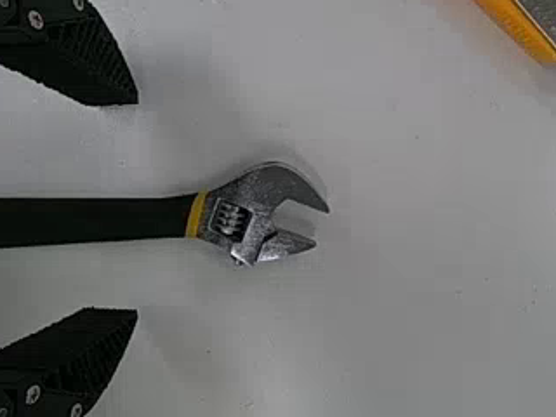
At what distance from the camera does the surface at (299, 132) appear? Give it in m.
0.18 m
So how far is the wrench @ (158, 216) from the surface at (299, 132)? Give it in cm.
8 cm
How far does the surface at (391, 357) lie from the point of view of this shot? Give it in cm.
20 cm
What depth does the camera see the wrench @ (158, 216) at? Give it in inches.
7 in
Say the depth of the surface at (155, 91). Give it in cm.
18 cm
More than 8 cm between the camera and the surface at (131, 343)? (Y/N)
Y
